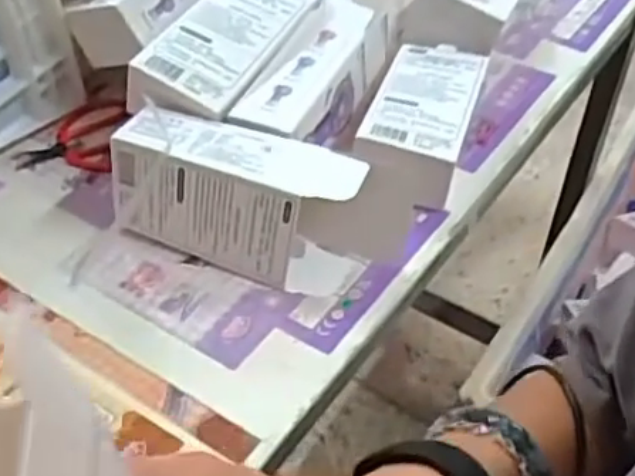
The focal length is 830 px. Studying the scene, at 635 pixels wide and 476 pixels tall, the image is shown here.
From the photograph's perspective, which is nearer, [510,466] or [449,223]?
[510,466]

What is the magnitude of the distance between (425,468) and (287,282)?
0.291m

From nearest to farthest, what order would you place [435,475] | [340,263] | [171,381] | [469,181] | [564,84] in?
[435,475], [171,381], [340,263], [469,181], [564,84]

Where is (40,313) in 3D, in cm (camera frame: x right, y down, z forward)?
(-19.8, 5.4, 59.5)

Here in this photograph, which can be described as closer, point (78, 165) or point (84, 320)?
point (84, 320)

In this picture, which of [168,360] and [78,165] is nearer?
[168,360]

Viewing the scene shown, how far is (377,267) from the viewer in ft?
2.020

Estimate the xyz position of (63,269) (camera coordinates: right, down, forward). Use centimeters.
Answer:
(-19.2, 2.4, 62.8)

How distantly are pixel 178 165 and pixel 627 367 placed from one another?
0.339 m

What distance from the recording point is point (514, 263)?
1.574m

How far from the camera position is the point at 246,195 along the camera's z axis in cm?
58.1

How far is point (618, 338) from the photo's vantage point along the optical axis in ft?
1.296

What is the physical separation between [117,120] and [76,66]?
5.9 centimetres

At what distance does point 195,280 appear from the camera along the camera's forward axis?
617 millimetres

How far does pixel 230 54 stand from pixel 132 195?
13.4 cm

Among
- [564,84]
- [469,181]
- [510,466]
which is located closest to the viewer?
[510,466]

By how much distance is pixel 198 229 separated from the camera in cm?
61.2

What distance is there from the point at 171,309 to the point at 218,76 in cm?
18.1

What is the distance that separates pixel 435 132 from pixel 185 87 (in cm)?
19.5

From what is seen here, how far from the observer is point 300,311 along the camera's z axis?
59.2cm

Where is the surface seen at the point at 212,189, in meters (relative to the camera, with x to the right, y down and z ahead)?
(-0.075, -0.034, 0.592)

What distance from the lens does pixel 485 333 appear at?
1305 mm

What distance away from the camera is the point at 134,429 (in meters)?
0.529
